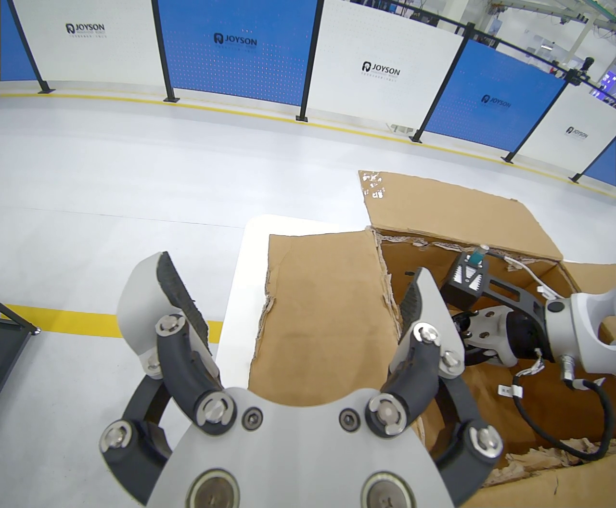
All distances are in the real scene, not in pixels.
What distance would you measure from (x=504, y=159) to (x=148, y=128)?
429.6cm

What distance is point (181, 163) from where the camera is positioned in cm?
163.4

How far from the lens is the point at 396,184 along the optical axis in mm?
340

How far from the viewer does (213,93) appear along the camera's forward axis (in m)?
2.337

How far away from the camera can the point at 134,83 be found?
2188 mm

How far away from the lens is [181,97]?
2340 mm

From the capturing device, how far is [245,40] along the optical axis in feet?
6.604

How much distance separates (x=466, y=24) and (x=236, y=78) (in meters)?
2.254

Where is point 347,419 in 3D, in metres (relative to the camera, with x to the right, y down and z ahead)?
(0.015, 0.048, 0.068)

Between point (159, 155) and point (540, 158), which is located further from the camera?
point (540, 158)

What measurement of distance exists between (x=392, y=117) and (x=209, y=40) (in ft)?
6.639

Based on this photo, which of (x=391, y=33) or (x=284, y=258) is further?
(x=391, y=33)

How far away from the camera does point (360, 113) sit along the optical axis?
2531 mm

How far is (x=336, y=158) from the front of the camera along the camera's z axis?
6.950ft

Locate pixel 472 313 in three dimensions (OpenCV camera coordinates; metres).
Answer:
(0.229, 0.072, 0.293)

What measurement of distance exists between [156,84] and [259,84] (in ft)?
3.467

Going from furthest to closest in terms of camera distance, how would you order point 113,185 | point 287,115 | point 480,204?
point 287,115 > point 113,185 > point 480,204

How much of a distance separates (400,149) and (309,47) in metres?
1.367

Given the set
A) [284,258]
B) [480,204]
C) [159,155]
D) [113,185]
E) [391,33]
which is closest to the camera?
[284,258]

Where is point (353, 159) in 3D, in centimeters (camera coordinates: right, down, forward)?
(52.9, -95.1, 217.4)

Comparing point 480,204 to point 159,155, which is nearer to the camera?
point 480,204

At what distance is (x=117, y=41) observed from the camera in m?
1.908

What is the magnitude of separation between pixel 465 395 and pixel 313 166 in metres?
2.059
